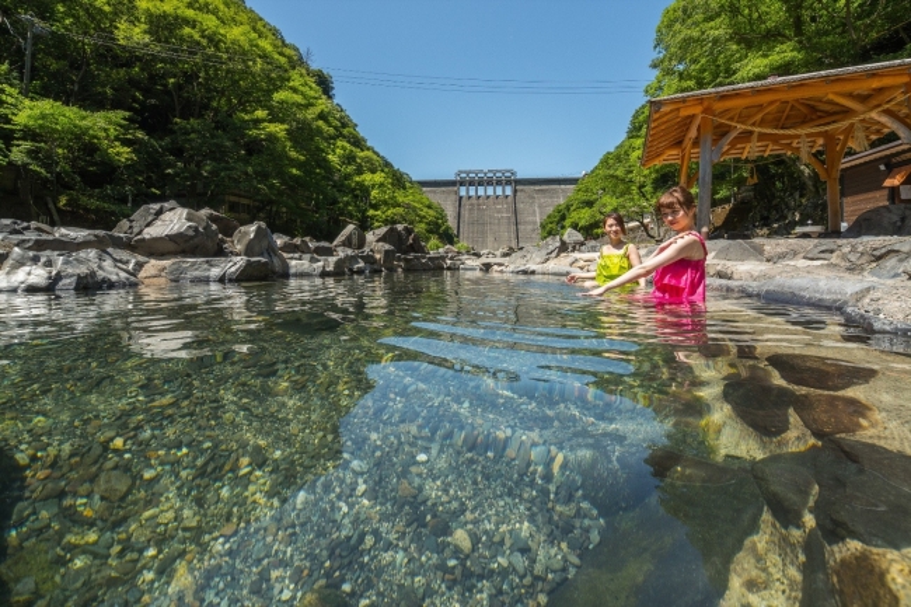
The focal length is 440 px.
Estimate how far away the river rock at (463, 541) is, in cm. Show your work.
Edges: (453, 532), (472, 551)
Real span ≈ 6.3 cm
Apparent span = sqrt((472 - 453)^2 + (551 - 532)^2) = 27 px
Depth = focal length * real span / apparent span = 440 * 6.3 / 27 = 102.7 cm
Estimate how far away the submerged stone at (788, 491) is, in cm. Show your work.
Edges: (766, 457), (800, 525)
Real span ≈ 18.9 cm
Apparent span = sqrt((800 - 766)^2 + (525 - 457)^2) = 76 px
Depth = focal length * real span / apparent span = 440 * 18.9 / 76 = 109.4 cm
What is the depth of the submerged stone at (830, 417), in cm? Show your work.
Edges: (795, 412), (876, 412)
Real span ≈ 27.7 cm
Apparent span = 876 - 795 = 81 px
Depth = focal length * real span / apparent span = 440 * 27.7 / 81 = 150.5 cm
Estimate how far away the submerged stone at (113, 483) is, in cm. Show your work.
Edges: (94, 485), (131, 485)
Real span ≈ 10.3 cm
Apparent span = 131 - 94 = 37 px
Depth = focal length * real span / apparent span = 440 * 10.3 / 37 = 122.5 cm
